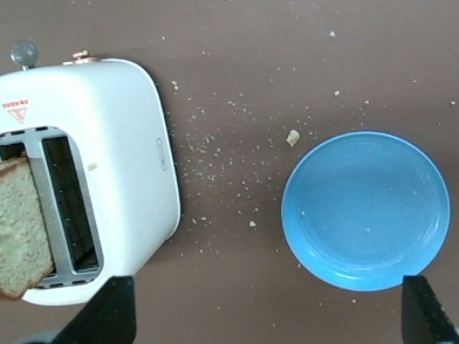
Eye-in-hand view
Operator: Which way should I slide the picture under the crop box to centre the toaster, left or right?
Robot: right
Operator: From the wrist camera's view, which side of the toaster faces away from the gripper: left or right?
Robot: left
